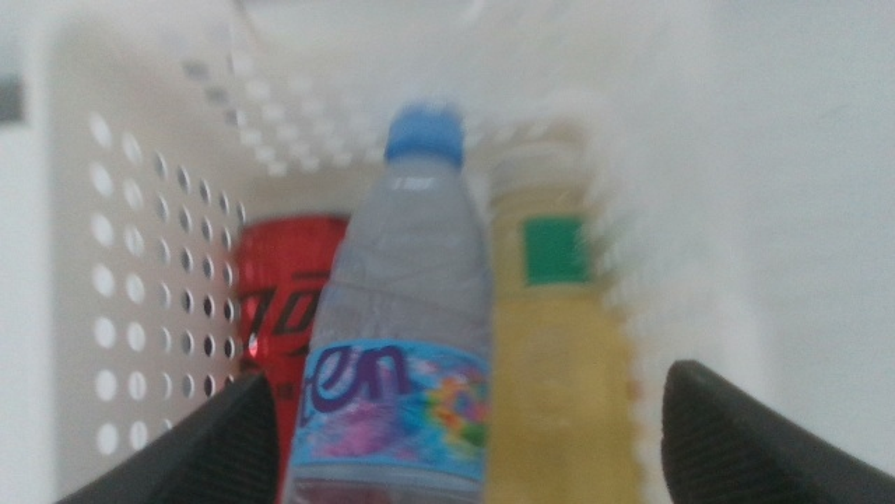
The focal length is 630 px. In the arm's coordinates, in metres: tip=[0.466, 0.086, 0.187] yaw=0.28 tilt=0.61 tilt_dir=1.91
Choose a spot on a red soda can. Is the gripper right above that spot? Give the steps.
Red soda can: pixel (280, 315)
Where the gripper would land: (480, 404)
Offset right in the image: about -0.087 m
Offset up in the image: about 0.043 m
Image right, in the arm's axes = (cos(yaw), sin(yaw)) = (cos(0.28), sin(0.28)) = (0.961, 0.276)
Image up, in the arm's axes = (-sin(yaw), cos(yaw)) = (-0.276, 0.961)
Move = offset right * image right + offset up * image up = -0.087 * (0.961, 0.276) + 0.043 * (-0.276, 0.961) = (-0.095, 0.017) m
Target = tip + move = (0.466, 0.086) + (-0.095, 0.017) = (0.371, 0.103) m
Length of the move = sqrt((-0.095)^2 + 0.017^2) = 0.097 m
Lined up (within 0.02 m)? 0.097 >= 0.02, so no
